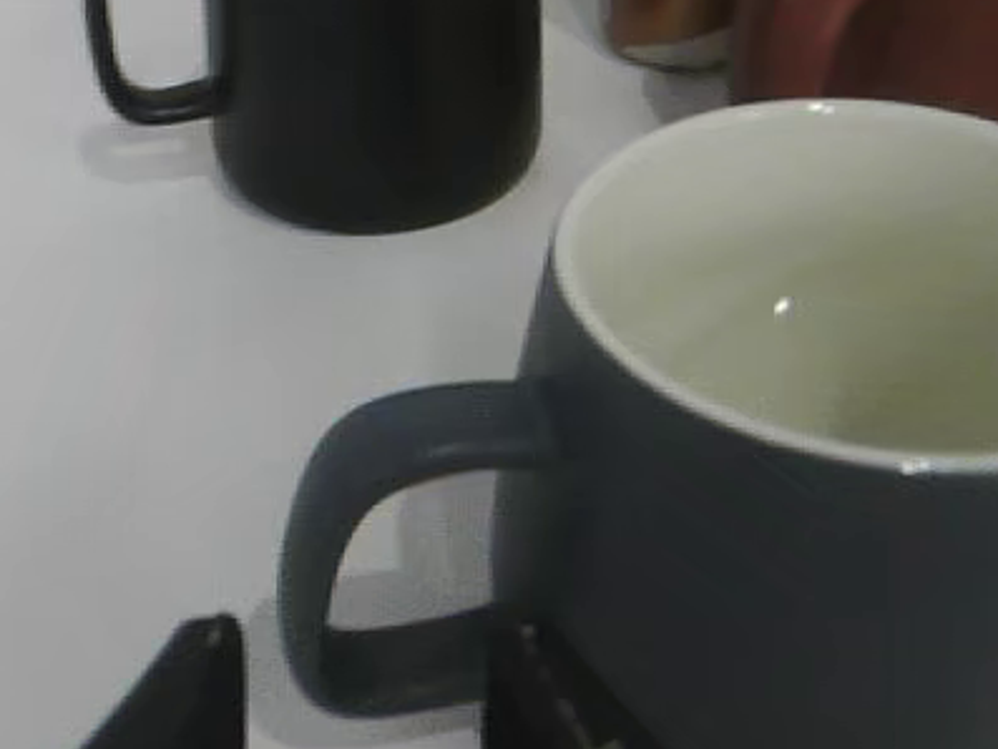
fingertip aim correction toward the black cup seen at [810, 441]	49 mm right and 19 mm up
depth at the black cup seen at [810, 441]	132 mm
